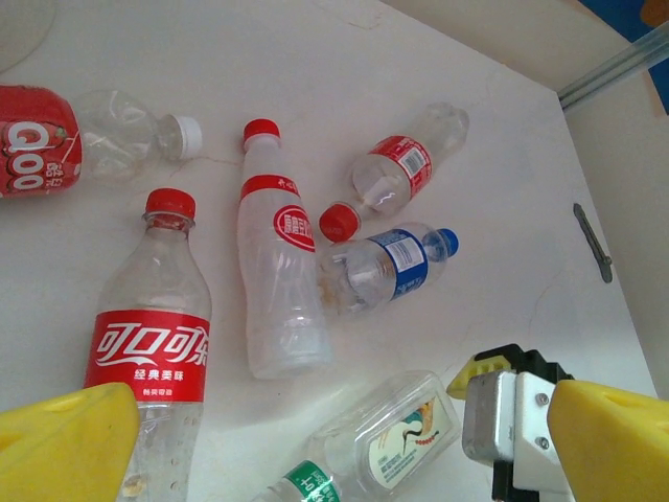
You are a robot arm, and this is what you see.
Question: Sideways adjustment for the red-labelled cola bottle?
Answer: left by 0.098 metres

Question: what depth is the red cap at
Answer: about 0.332 metres

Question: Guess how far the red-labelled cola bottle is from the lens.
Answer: about 0.208 metres

